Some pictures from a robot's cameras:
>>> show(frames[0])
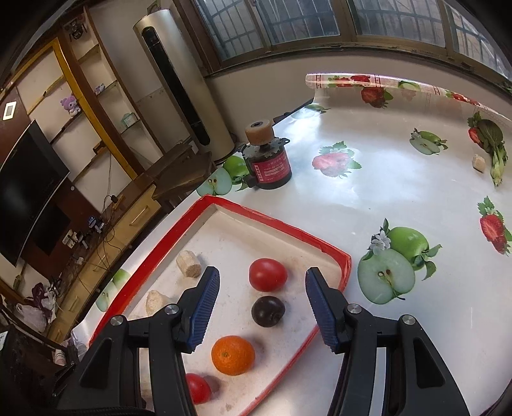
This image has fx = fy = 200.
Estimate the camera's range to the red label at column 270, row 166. 24.8 centimetres
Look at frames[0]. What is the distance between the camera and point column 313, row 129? 34.5 centimetres
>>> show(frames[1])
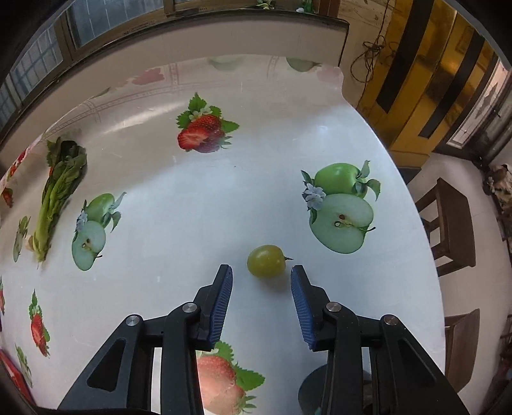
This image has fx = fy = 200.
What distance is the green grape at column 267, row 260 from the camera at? 13.7 centimetres
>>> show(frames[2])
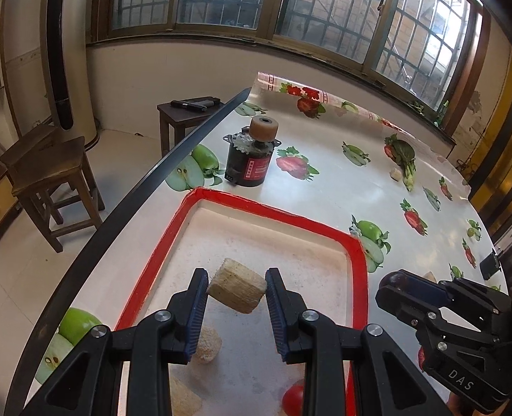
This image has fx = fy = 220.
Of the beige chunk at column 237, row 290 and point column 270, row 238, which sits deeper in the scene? point column 270, row 238
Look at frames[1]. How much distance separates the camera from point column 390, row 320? 6.4 centimetres
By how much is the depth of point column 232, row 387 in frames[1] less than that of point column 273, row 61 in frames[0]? 96.4 centimetres
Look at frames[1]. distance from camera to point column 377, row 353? 5.6 centimetres
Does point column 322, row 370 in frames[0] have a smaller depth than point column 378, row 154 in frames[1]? yes
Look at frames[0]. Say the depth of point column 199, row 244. 24.8 centimetres
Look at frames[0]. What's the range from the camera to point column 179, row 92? 133.1 centimetres
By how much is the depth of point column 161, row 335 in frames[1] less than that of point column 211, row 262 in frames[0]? 16.1 centimetres
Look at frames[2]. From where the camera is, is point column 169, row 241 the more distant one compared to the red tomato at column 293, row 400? yes
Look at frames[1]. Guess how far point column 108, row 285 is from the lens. 13.8 centimetres
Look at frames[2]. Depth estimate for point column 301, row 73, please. 106.9 centimetres
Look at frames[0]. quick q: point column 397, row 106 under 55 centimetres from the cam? yes
